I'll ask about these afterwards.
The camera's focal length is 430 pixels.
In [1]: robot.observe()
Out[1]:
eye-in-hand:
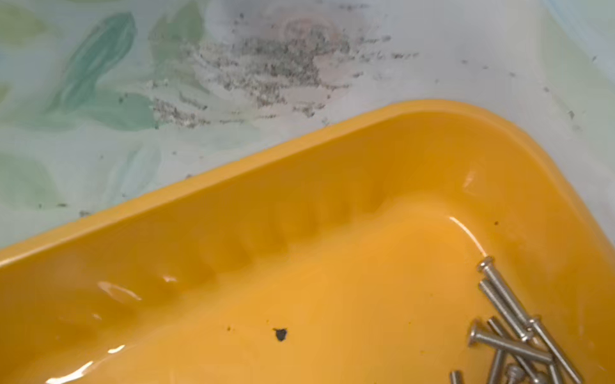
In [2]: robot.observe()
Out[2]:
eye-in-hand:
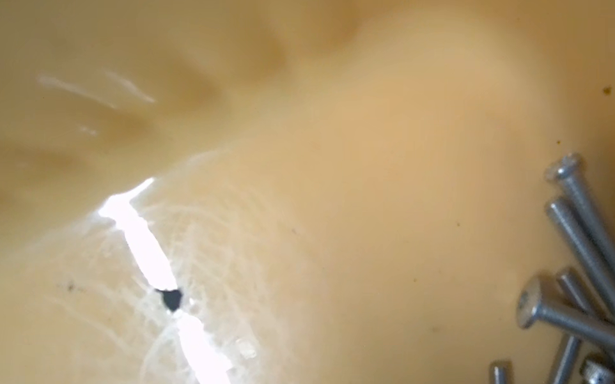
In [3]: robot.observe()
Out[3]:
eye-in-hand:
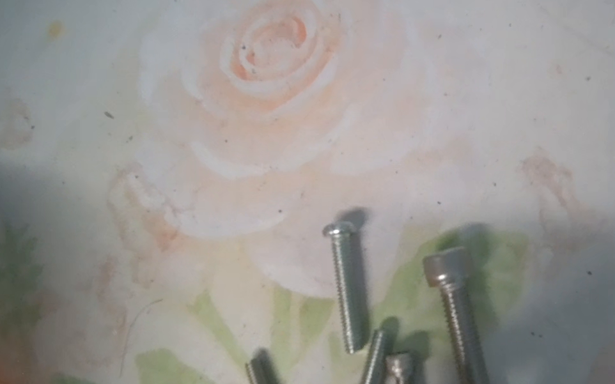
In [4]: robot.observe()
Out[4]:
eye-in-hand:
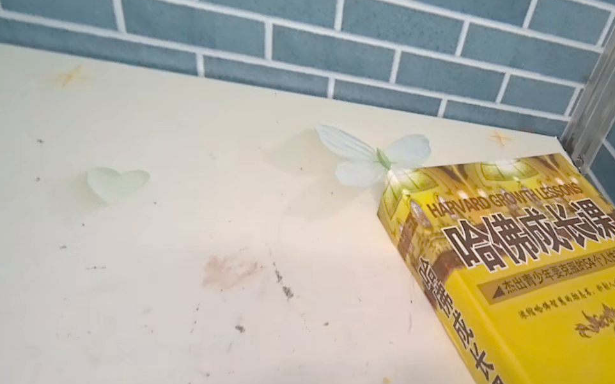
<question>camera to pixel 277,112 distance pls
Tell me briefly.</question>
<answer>Estimated at 16.3 inches.</answer>
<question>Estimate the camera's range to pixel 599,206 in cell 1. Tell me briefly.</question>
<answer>It's about 8.1 inches away.</answer>
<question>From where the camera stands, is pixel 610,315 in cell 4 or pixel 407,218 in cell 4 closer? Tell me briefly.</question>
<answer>The closer one is pixel 610,315 in cell 4.</answer>
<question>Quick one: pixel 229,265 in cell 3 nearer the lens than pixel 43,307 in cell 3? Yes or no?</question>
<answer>yes</answer>
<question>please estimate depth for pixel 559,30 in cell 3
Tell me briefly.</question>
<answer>About 4.5 inches from the camera.</answer>
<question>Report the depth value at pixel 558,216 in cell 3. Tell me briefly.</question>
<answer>Close to 4.1 inches.</answer>
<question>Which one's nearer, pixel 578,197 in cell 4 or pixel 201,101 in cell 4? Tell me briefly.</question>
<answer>Closer: pixel 578,197 in cell 4</answer>
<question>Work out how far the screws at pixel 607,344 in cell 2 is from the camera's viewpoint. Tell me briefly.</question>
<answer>Approximately 3.4 inches.</answer>
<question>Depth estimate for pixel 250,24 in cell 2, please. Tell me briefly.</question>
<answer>About 3.4 inches.</answer>
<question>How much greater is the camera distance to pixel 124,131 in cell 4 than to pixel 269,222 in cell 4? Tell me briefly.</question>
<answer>Pixel 124,131 in cell 4 sits 2.4 inches further back.</answer>
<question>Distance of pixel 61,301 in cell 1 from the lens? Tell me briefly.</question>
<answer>It's 6.7 inches away.</answer>
